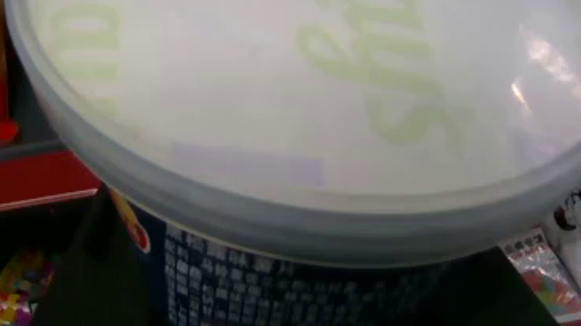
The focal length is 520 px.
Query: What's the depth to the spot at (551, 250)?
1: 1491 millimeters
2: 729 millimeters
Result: 2
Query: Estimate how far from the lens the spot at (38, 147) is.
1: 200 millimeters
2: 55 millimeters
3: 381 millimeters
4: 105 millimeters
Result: 3
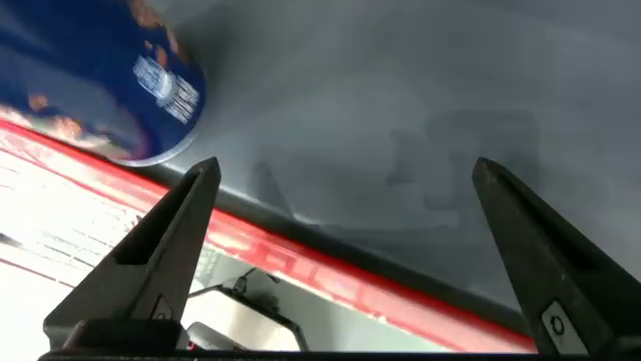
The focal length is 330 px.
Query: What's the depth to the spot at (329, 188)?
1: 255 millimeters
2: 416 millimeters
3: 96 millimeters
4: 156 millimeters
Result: 4
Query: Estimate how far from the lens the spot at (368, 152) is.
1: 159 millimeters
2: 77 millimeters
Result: 1
